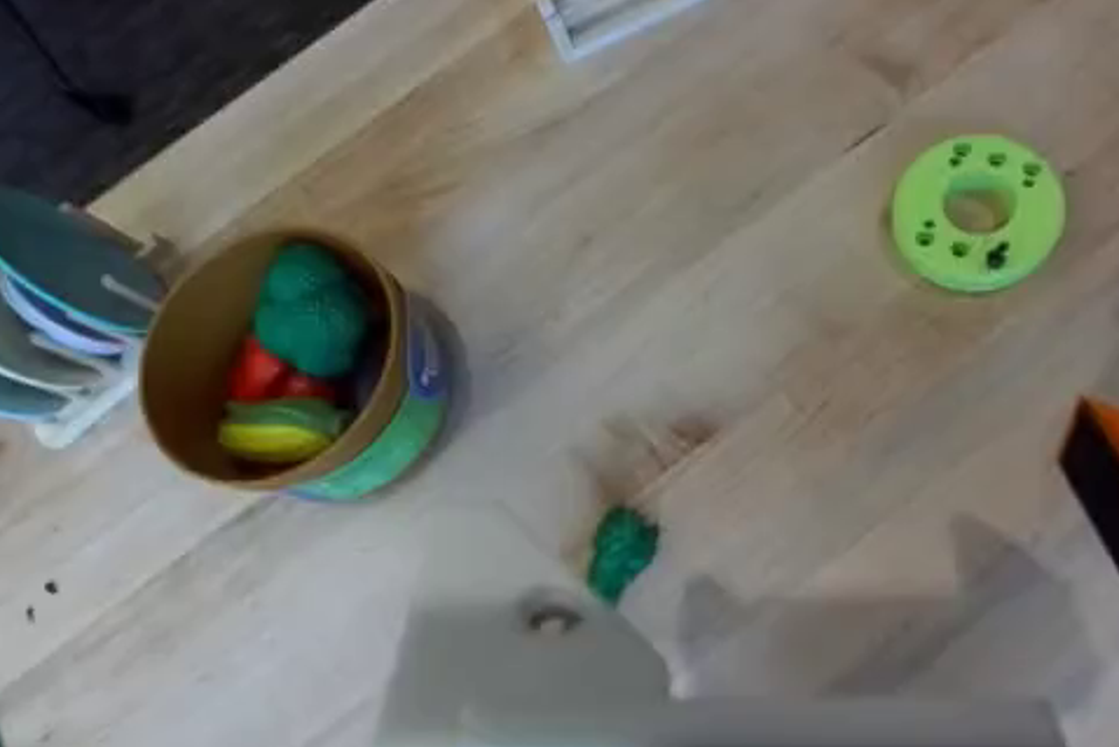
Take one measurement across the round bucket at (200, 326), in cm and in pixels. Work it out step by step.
Actual size ~ 14.9 cm
Edges: (148, 341), (445, 383)
Size in pixels = sqrt((445 - 148)**2 + (383 - 341)**2) = 300 px
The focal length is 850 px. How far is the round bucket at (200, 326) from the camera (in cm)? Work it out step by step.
Distance = focal length * actual size / size in pixels = 850 * 14.9 / 300 = 42.2 cm
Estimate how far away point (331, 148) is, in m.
0.574
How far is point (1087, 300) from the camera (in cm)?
45.2
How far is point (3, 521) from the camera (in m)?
0.534
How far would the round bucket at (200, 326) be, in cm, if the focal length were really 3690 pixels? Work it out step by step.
Distance = focal length * actual size / size in pixels = 3690 * 14.9 / 300 = 183.3 cm
